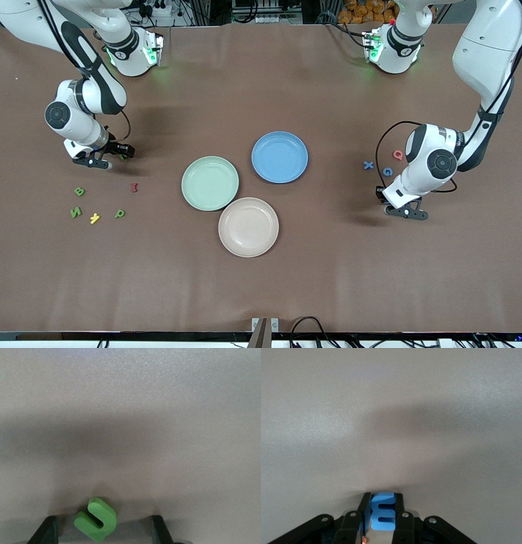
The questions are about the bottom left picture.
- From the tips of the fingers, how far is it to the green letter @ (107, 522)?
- 25 millimeters in a straight line.
